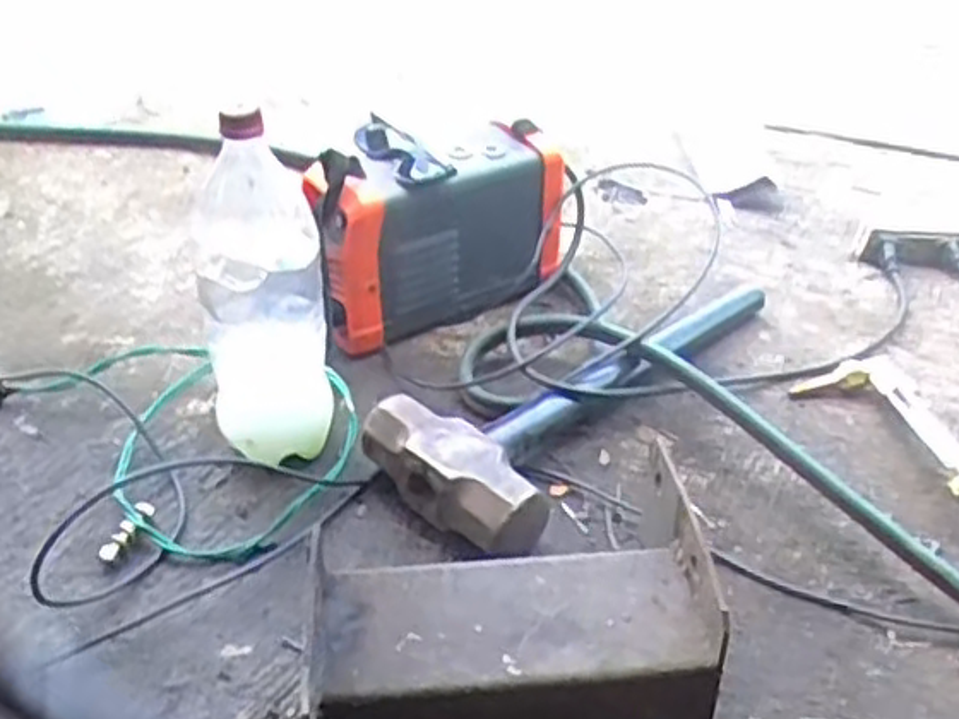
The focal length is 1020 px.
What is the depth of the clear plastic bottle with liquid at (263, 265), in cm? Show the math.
Endpoints: (243, 107), (277, 465)
Real size ≈ 27.5 cm
Apparent size = √((277 - 243)² + (465 - 107)²) = 360 px
Distance = focal length × real size / apparent size = 1020 × 27.5 / 360 = 77.9 cm
